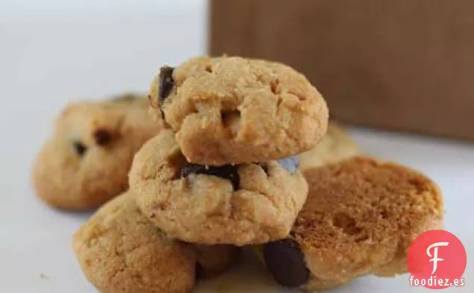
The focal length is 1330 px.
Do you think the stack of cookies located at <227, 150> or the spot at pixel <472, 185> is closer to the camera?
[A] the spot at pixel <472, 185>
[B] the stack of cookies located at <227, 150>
[B]
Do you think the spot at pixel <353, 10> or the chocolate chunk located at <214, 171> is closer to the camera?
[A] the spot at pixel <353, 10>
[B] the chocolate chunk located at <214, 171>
[B]
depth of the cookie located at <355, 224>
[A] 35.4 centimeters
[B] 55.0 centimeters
[A]
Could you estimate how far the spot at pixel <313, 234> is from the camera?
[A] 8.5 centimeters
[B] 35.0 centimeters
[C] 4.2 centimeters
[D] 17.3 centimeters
[B]
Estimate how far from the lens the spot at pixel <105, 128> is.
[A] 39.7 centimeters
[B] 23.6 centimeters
[A]
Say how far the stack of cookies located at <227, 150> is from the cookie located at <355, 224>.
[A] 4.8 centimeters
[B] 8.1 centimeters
[A]
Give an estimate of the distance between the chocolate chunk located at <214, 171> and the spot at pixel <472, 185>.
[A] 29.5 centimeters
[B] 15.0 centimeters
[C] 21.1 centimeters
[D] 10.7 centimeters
[D]
